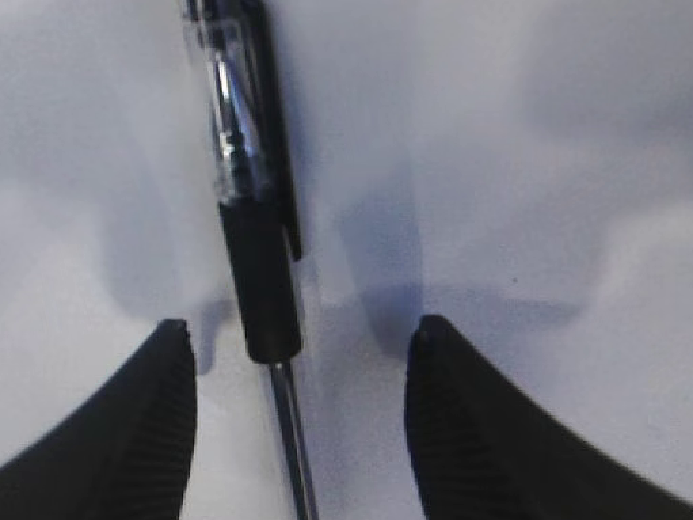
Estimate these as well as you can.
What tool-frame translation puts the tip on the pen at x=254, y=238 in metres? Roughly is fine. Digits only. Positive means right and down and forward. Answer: -0.01, -0.02, +0.00
